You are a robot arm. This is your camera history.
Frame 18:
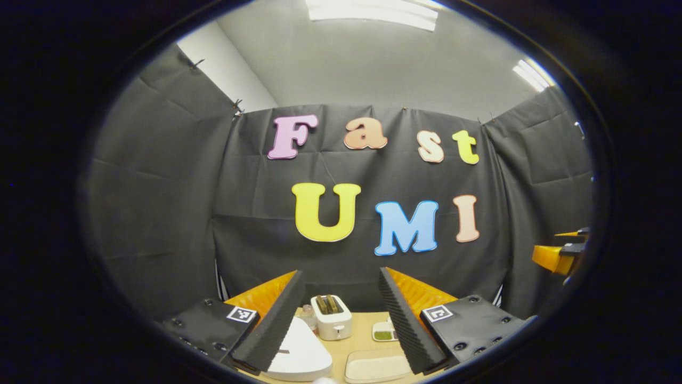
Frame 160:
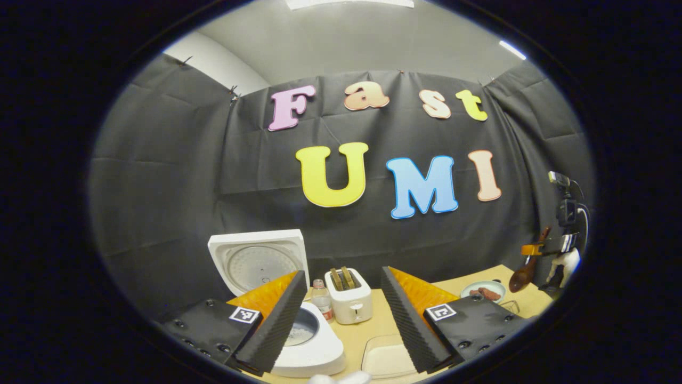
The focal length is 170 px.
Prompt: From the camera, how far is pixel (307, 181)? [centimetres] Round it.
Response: 84

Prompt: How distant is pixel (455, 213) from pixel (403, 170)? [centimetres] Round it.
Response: 39

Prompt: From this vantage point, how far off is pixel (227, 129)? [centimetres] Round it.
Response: 91

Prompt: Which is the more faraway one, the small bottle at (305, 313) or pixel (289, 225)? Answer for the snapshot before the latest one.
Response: pixel (289, 225)

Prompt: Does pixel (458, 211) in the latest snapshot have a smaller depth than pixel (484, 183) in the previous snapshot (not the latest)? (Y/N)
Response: Y.

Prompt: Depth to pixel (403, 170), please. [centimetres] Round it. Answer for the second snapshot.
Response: 81

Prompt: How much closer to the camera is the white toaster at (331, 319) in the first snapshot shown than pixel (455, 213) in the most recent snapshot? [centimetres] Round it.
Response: 27

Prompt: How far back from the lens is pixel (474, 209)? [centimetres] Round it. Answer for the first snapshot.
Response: 87

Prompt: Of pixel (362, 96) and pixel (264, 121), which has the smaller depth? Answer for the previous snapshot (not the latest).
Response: pixel (264, 121)

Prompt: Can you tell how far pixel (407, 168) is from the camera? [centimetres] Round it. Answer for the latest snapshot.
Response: 80

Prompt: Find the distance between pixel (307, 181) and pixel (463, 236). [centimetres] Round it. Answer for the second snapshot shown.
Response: 91

